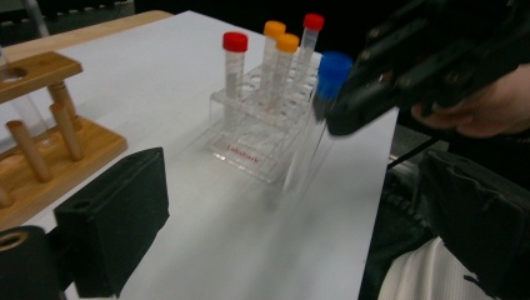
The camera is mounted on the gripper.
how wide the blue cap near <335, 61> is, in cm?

1.4 cm, roughly.

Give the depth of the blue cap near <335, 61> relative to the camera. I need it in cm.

About 14.0 cm from the camera.

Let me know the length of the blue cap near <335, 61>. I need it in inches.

Roughly 1.0 in.

